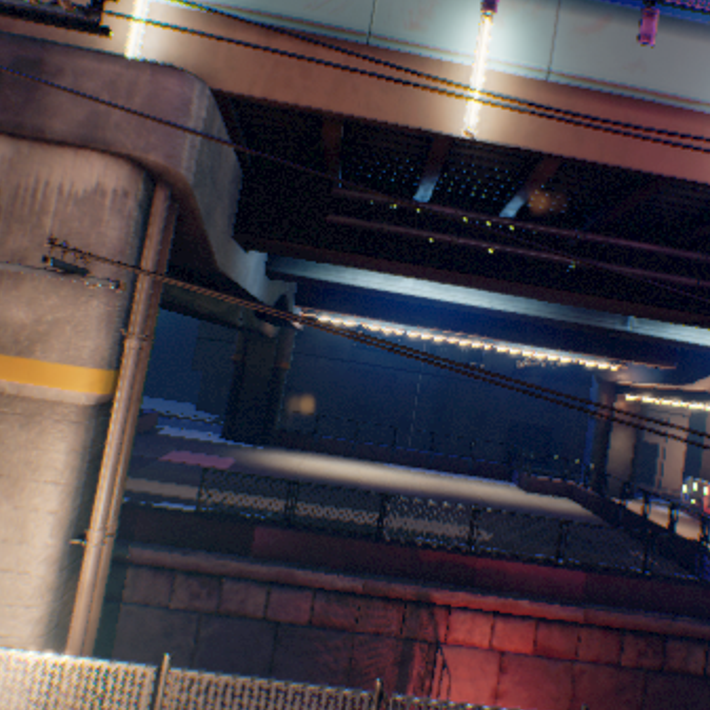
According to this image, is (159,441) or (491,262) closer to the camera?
(491,262)

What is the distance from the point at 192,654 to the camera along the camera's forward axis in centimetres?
1818

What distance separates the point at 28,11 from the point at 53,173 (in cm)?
221

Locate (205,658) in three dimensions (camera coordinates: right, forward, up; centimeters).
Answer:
(-376, 1816, -772)

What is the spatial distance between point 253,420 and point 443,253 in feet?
91.5

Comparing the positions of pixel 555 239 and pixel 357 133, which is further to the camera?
pixel 555 239

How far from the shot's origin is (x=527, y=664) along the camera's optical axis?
18.3 meters

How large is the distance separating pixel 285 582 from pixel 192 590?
2358mm

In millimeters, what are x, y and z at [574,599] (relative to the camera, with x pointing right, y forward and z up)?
(6067, 18473, -6647)

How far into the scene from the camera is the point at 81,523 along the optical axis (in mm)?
9715

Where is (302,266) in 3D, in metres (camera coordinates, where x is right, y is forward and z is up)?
(-1.40, 18.73, 2.51)

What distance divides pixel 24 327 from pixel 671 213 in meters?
11.0

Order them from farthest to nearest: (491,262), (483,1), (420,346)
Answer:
(420,346)
(491,262)
(483,1)

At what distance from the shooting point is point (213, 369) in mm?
50861

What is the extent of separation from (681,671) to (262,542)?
11.9 meters

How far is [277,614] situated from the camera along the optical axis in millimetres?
18157

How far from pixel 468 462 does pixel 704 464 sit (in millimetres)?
13658

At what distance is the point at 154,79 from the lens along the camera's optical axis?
9025 millimetres

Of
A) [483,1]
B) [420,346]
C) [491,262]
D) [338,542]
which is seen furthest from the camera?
[420,346]

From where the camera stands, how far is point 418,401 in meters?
51.3

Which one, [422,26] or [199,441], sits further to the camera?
[199,441]

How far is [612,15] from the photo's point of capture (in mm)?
9924

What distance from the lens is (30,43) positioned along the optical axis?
9.00 metres
